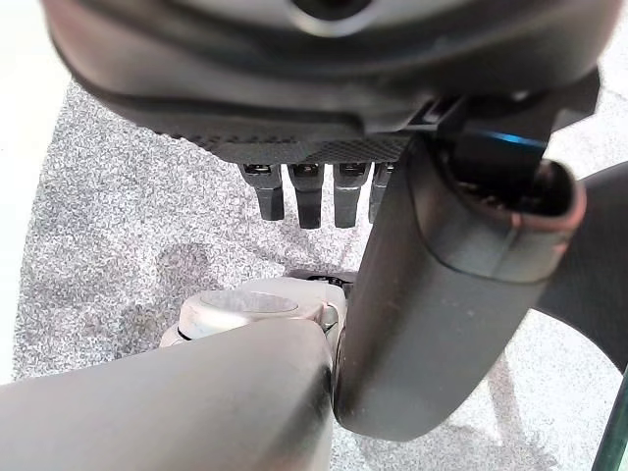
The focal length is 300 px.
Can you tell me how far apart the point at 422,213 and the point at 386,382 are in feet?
0.150

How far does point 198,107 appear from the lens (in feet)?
0.178

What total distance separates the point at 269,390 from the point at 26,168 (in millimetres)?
610

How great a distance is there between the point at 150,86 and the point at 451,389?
8.8cm

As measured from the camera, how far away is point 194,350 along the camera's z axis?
0.337ft

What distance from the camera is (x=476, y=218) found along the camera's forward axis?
47 millimetres

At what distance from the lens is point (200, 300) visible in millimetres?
220

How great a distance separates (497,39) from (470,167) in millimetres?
19

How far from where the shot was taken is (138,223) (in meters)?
0.470

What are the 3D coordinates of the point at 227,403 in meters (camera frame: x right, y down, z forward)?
(-0.028, 0.043, 0.086)

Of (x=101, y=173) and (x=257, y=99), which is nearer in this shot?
(x=257, y=99)

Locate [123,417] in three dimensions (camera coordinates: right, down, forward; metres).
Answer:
(-0.048, 0.039, 0.071)

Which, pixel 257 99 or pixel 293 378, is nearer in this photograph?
pixel 257 99

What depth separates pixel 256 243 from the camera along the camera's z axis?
0.489 m

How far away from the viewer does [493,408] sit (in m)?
0.498

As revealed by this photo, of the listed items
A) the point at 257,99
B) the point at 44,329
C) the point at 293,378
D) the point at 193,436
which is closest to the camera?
the point at 257,99

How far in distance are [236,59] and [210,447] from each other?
0.277 ft

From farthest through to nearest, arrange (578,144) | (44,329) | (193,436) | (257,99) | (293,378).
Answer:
(578,144)
(44,329)
(293,378)
(193,436)
(257,99)

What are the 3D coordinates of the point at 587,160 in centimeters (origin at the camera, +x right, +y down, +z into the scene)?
(50.5, -18.0, 57.0)

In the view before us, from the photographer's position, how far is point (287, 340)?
12.7 cm

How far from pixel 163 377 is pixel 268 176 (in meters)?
0.089

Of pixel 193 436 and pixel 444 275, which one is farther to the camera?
pixel 193 436

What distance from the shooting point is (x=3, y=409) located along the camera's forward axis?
0.061 metres
